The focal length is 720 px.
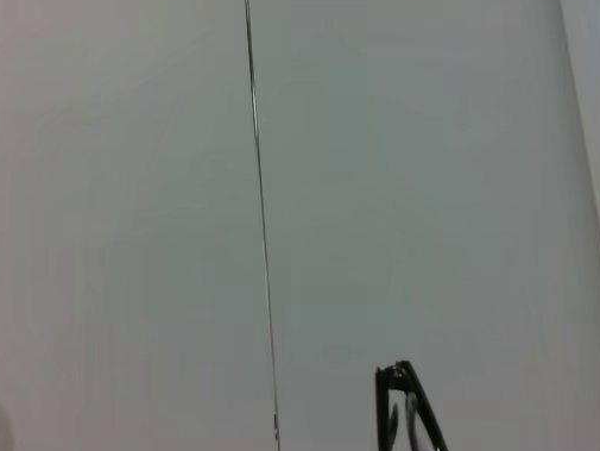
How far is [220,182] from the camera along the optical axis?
2.533ft

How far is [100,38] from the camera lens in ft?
2.550

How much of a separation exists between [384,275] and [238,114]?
0.776 ft

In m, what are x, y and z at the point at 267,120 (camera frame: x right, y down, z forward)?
(-0.035, -0.115, 0.789)

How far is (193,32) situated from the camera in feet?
2.566

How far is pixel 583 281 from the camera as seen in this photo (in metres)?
0.799

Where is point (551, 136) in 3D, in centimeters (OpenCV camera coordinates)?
(28.4, -10.0, 81.7)

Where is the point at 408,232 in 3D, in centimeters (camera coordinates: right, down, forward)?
(11.9, 0.8, 79.1)

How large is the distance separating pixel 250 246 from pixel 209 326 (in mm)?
93

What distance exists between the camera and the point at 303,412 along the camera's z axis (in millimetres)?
746

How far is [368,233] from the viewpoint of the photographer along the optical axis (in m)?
0.784

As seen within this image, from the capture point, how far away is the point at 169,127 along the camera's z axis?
0.774 m

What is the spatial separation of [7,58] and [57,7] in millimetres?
75

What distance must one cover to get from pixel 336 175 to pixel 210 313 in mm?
203

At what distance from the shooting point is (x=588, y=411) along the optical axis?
772 millimetres

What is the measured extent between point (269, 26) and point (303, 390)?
0.393 m

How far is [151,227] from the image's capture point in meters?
0.755

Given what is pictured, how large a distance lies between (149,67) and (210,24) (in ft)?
0.267
